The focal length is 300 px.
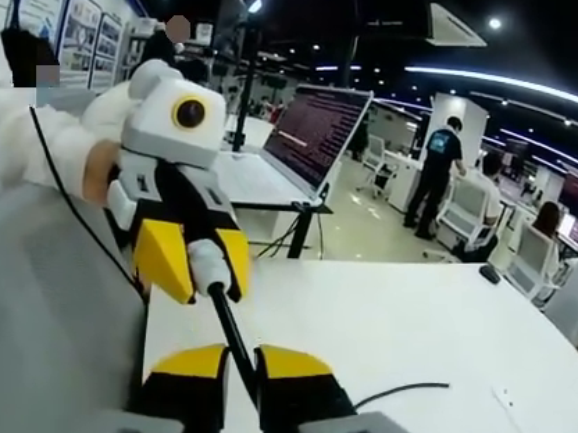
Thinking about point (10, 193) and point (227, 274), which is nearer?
point (227, 274)

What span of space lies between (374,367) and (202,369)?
41.4cm

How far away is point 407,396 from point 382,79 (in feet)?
19.223

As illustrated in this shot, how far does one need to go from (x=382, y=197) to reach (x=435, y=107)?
8.519ft

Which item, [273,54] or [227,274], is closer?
[227,274]

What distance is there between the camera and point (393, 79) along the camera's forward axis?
16.778 ft

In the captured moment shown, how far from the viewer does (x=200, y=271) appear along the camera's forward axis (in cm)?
13.8

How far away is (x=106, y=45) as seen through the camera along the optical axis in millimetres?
2580

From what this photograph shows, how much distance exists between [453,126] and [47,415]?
3.920m

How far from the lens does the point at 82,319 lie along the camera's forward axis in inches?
9.55

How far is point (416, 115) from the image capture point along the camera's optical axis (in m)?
5.371

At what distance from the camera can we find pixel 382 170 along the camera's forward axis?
443.4 cm

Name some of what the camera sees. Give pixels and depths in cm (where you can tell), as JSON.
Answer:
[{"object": "cable", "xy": [232, 332]}, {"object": "gland", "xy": [209, 258], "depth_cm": 14.2}]

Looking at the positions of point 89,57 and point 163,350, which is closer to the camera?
point 163,350

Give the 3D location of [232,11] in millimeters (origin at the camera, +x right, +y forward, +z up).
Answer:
(-232, 1129, 978)

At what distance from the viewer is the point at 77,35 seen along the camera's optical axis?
1799 mm

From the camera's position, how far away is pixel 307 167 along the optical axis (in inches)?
24.83

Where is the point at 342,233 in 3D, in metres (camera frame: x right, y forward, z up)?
(0.527, 2.844, -0.168)
